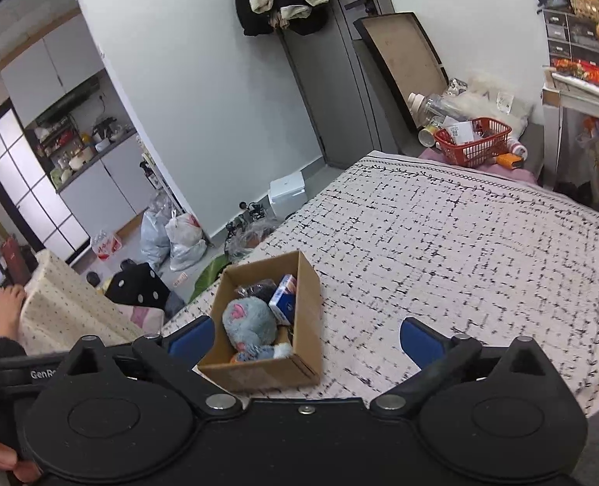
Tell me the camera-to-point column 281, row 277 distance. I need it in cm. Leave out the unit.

49.1

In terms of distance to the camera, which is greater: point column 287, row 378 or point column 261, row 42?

point column 261, row 42

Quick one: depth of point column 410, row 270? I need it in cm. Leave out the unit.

45.4

